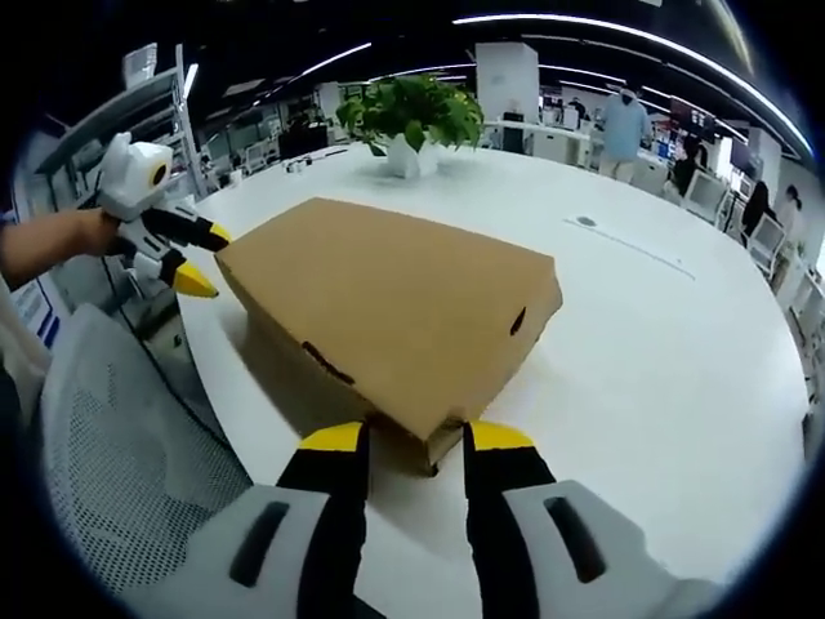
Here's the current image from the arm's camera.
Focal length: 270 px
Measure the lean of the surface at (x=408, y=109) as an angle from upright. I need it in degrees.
4
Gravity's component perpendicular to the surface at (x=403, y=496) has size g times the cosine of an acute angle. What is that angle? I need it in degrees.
0
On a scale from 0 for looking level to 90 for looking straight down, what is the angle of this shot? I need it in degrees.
42
